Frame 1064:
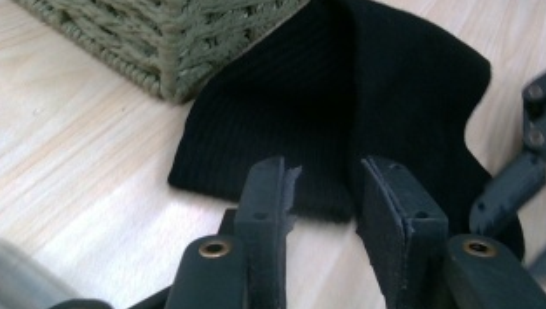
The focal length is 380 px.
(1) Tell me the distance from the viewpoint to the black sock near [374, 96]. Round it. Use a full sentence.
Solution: In camera coordinates, the black sock near [374, 96] has a depth of 6 inches.
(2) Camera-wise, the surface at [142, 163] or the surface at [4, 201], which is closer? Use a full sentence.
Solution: Between the surface at [142, 163] and the surface at [4, 201], the one more in the foreground is the surface at [4, 201].
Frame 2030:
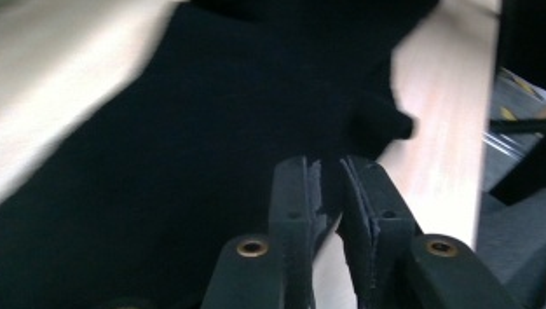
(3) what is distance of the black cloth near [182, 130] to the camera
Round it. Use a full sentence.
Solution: The black cloth near [182, 130] is at a depth of 5 inches.
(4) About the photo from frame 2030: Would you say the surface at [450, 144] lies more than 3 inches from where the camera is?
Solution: yes
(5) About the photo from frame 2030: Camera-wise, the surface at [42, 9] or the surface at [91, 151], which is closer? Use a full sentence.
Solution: Of the surface at [42, 9] and the surface at [91, 151], nearest the camera position is the surface at [91, 151].
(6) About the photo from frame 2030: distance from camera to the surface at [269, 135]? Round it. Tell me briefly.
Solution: The surface at [269, 135] is at a depth of 5 inches.
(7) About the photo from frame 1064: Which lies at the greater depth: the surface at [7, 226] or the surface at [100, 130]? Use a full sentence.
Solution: In terms of distance to the camera, between the surface at [7, 226] and the surface at [100, 130] the larger belongs to the surface at [100, 130].
